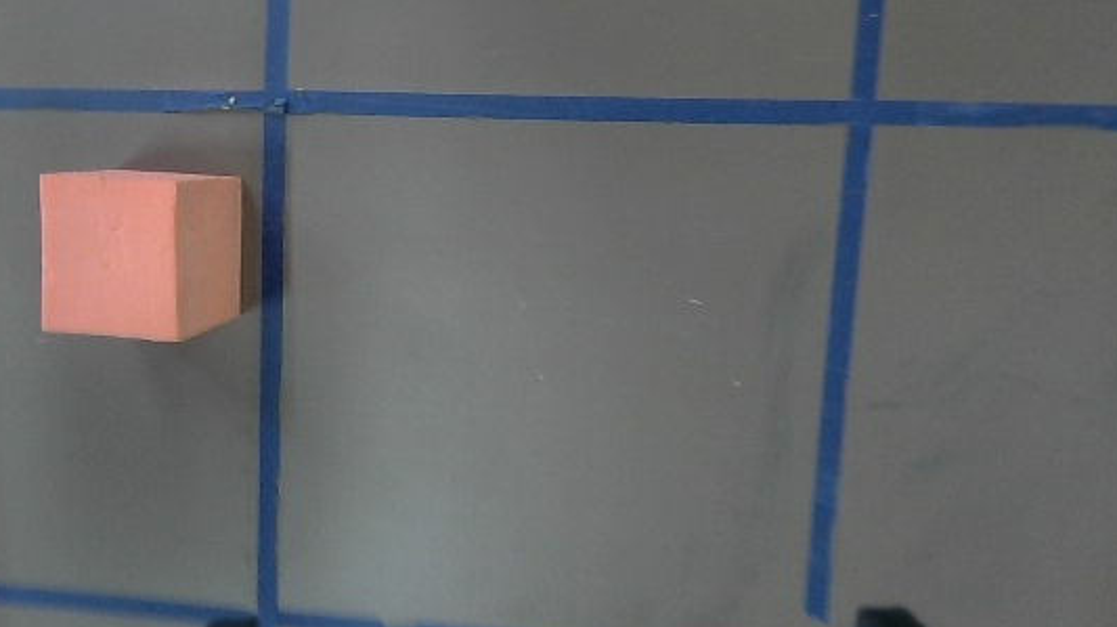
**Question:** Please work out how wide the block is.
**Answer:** I'd estimate 7.8 cm.

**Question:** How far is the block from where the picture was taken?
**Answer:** 36.7 cm from the camera.

